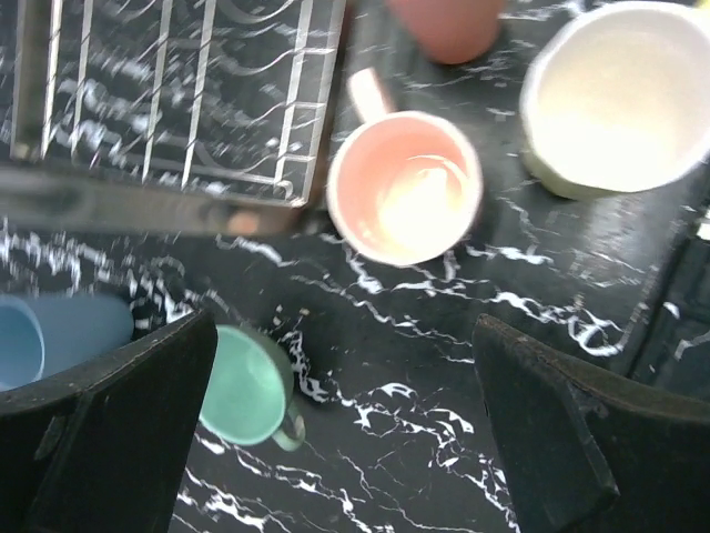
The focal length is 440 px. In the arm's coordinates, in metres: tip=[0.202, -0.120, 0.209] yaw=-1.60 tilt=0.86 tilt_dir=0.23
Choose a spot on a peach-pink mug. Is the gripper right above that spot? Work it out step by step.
Peach-pink mug: pixel (452, 30)
Where the gripper would land: (419, 281)
Gap right in the picture ≈ 0.028 m
Gap up in the picture ≈ 0.152 m
Picture right, in the arm's axes = (cos(yaw), sin(yaw)) = (cos(-1.60), sin(-1.60)) = (-0.029, -1.000)
Picture up, in the arm's axes = (-sin(yaw), cos(yaw)) = (1.000, -0.029)
Move = gap right × picture right + gap up × picture up = 0.028 × (-0.029, -1.000) + 0.152 × (1.000, -0.029) = (0.151, -0.032) m
Target = tip + move = (0.202, -0.120) + (0.151, -0.032) = (0.353, -0.152) m
Length of the move = √(0.151² + (-0.032)²) = 0.154 m
Lined up (within 0.02 m)? 0.154 ≥ 0.02, so no
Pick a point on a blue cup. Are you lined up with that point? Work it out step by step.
Blue cup: pixel (52, 332)
Where the gripper would land: (419, 281)
Gap right in the picture ≈ -0.278 m
Gap up in the picture ≈ -0.042 m
Picture right, in the arm's axes = (cos(yaw), sin(yaw)) = (cos(-1.60), sin(-1.60)) = (-0.029, -1.000)
Picture up, in the arm's axes = (-sin(yaw), cos(yaw)) = (1.000, -0.029)
Move = gap right × picture right + gap up × picture up = -0.278 × (-0.029, -1.000) + (-0.042) × (1.000, -0.029) = (-0.034, 0.279) m
Target = tip + move = (0.202, -0.120) + (-0.034, 0.279) = (0.168, 0.159) m
Length of the move = √((-0.034)² + 0.279²) = 0.281 m
Lined up (within 0.02 m)? 0.281 ≥ 0.02, so no
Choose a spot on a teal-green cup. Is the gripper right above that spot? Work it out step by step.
Teal-green cup: pixel (247, 404)
Where the gripper would land: (419, 281)
Gap right in the picture ≈ -0.141 m
Gap up in the picture ≈ -0.107 m
Picture right, in the arm's axes = (cos(yaw), sin(yaw)) = (cos(-1.60), sin(-1.60)) = (-0.029, -1.000)
Picture up, in the arm's axes = (-sin(yaw), cos(yaw)) = (1.000, -0.029)
Move = gap right × picture right + gap up × picture up = -0.141 × (-0.029, -1.000) + (-0.107) × (1.000, -0.029) = (-0.103, 0.144) m
Target = tip + move = (0.202, -0.120) + (-0.103, 0.144) = (0.099, 0.024) m
Length of the move = √((-0.103)² + 0.144²) = 0.177 m
Lined up (within 0.02 m)? 0.177 ≥ 0.02, so no
